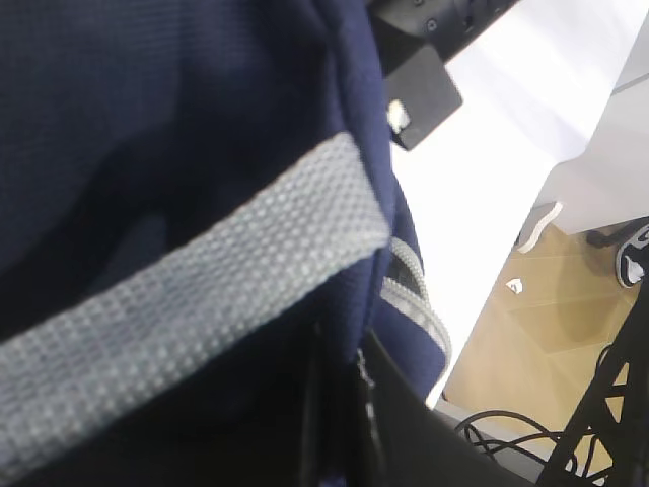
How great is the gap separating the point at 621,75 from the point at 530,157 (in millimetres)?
814

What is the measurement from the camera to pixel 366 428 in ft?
0.244

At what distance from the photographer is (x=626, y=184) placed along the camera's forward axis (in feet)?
4.349

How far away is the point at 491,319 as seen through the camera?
4.760 feet

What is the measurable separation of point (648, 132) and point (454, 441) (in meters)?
1.330

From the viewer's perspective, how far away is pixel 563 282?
5.378 ft

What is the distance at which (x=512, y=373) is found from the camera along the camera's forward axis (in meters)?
1.441

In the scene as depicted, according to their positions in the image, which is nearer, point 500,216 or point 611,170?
point 500,216

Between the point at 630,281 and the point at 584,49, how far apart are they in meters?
1.561

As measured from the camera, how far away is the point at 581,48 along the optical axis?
1.690ft

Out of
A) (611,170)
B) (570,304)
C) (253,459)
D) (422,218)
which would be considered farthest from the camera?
(570,304)

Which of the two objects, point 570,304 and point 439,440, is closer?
point 439,440

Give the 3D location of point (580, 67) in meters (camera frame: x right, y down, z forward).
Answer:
(0.257, -0.160, 0.506)

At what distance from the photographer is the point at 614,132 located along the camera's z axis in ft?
3.921

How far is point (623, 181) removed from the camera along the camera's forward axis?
1320 millimetres

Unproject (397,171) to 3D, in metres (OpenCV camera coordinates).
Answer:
(0.052, -0.040, 0.359)

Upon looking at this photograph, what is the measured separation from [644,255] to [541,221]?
2.034 feet
